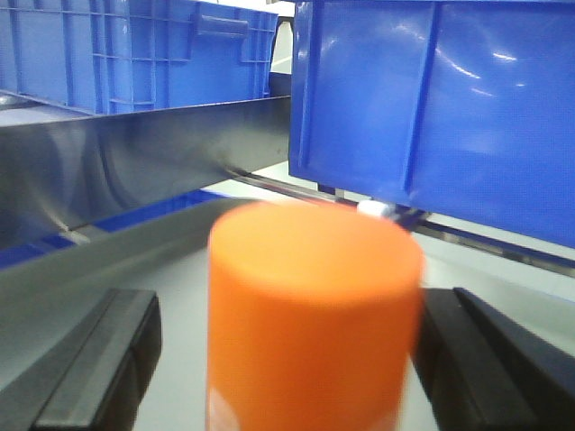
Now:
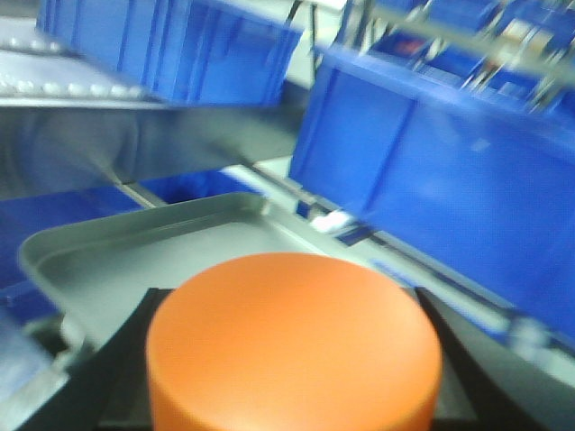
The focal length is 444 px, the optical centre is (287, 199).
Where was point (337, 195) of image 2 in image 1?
[362, 182]
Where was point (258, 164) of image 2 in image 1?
[254, 175]
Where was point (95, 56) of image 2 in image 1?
[45, 97]
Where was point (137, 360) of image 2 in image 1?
on the gripper
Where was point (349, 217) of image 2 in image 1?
[384, 207]
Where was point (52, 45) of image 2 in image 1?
[1, 100]
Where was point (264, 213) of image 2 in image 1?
hidden
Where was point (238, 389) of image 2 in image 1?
moved
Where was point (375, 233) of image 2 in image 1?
[428, 219]
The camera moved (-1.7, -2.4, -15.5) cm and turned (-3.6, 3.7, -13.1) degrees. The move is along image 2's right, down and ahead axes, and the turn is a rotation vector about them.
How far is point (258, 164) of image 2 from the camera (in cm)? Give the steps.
Same point in image 1: (254, 175)
Lens distortion: small
Without the rotation = (254, 175) rotated by (3.6, -3.7, 13.1) degrees = (235, 137)
Parallax in y = 137 - 164 = -27 px
Pixels from centre = 137 - 199 = -62 px
Depth = (focal length · move down - pixels from centre · move ahead) / parallax = (444 · (-2.4) - (-62) · (-15.5)) / (-27) = (-1065.6 - 961) / (-27) = -2026.6 / (-27) = 75.1 cm
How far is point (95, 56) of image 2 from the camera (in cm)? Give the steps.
Same point in image 1: (45, 97)
Lens distortion: small
Without the rotation = (45, 97) rotated by (3.6, -3.7, 13.1) degrees = (36, 4)
Parallax in x = 36 - 95 = -59 px
Pixels from centre = 36 - 287 = -251 px
Depth = (focal length · move right - pixels from centre · move ahead) / parallax = (444 · (-1.7) - (-251) · (-15.5)) / (-59) = (-754.8 - 3890.5) / (-59) = -4645.3 / (-59) = 78.7 cm
